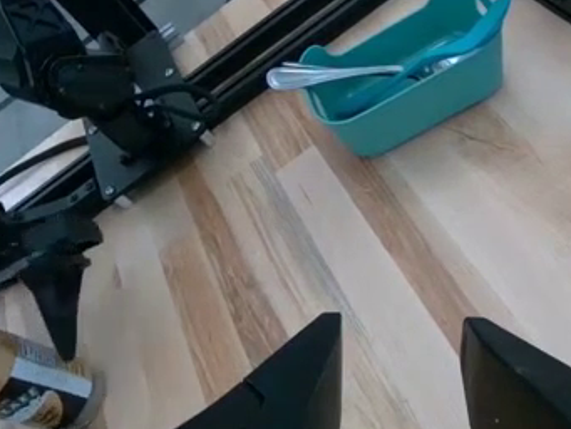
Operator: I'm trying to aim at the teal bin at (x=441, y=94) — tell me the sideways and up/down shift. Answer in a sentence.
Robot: For the TCP to aim directly at the teal bin at (x=441, y=94), the required in-plane correction is 5.4 cm to the right and 1.8 cm up.
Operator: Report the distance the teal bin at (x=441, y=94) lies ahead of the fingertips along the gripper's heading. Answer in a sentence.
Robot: The teal bin at (x=441, y=94) lies ahead of the gripper tips, along the gripper axis, by 32.7 cm.
